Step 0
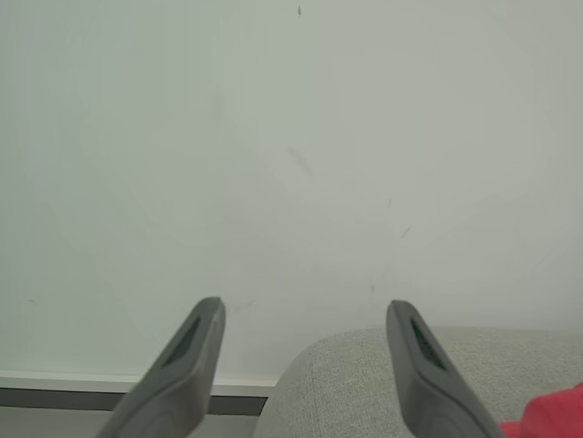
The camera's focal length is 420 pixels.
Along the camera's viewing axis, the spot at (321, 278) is 57.6 cm out.
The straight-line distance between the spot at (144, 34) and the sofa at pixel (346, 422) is 43.7 cm.
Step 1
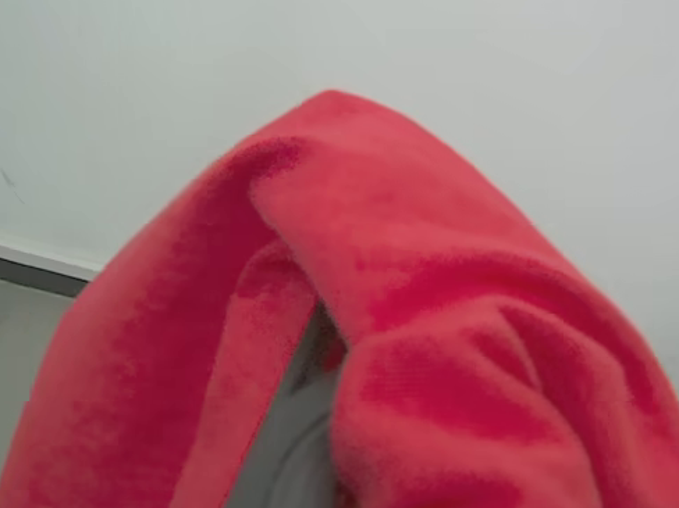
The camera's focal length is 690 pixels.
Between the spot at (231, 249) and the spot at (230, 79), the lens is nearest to the spot at (231, 249).
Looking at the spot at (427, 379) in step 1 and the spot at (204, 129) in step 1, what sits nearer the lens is the spot at (427, 379) in step 1.
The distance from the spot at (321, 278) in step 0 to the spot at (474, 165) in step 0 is 24.7 cm.
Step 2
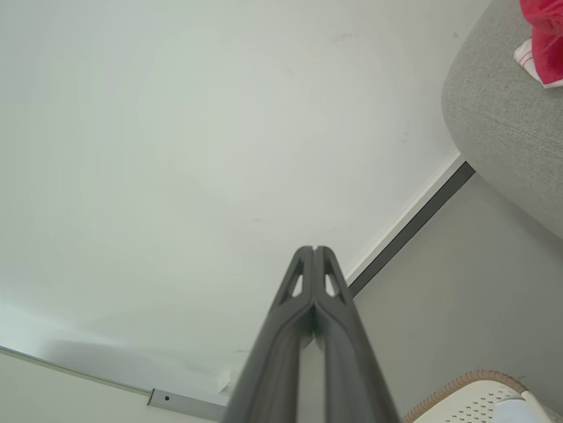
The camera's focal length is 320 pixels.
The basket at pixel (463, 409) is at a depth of 36.5 cm.
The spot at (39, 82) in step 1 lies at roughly 86.2 cm from the camera.
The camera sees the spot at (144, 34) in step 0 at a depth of 47.4 cm.
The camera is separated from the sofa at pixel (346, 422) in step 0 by 24.7 cm.
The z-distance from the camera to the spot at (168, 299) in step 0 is 57.3 cm.
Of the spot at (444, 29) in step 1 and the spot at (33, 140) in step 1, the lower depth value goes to the spot at (444, 29) in step 1.
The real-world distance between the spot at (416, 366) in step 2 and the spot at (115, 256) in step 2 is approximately 75.3 cm.
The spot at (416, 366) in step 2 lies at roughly 58.7 cm from the camera.
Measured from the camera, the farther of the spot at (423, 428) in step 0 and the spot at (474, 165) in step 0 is the spot at (474, 165) in step 0.
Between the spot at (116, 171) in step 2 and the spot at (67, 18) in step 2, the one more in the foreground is the spot at (67, 18) in step 2.
